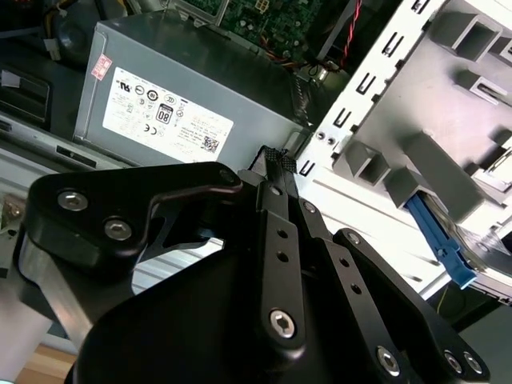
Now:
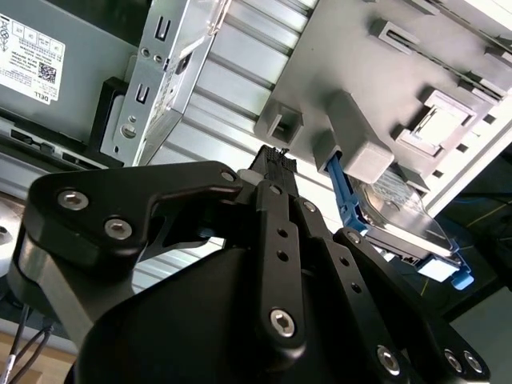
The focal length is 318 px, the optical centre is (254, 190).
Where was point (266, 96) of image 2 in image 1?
[348, 137]
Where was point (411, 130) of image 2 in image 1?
[485, 169]
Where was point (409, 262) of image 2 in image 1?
[505, 302]
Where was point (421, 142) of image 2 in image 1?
[493, 179]
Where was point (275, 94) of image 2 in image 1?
[357, 136]
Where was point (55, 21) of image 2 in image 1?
[230, 103]
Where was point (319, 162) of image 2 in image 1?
[398, 200]
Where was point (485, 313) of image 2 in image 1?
[501, 320]
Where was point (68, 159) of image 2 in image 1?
hidden
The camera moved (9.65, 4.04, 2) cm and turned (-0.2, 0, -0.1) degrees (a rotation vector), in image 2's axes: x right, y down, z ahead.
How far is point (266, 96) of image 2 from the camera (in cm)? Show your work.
Same point in image 1: (348, 137)
Lens distortion: small
With the camera's turn undone = (348, 137) rotated by (0.2, 0, 0.1) degrees = (348, 136)
Disparity in x = 348 - 266 = 82 px
Pixels from centre = 348 - 254 = 94 px
Depth = (focal length * move right - pixels from centre * move ahead) / disparity = (318 * 9.65 - 94 * 2) / 82 = (3068.7 - 188) / 82 = 2880.7 / 82 = 35.1 cm
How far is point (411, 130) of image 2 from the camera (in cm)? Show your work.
Same point in image 1: (485, 169)
Lens distortion: small
With the camera's turn undone = (485, 169) rotated by (0.2, 0, 0.1) degrees = (485, 168)
Disparity in x = 485 - 411 = 74 px
Pixels from centre = 485 - 254 = 231 px
Depth = (focal length * move right - pixels from centre * move ahead) / disparity = (318 * 9.65 - 231 * 2) / 74 = (3068.7 - 462) / 74 = 2606.7 / 74 = 35.2 cm
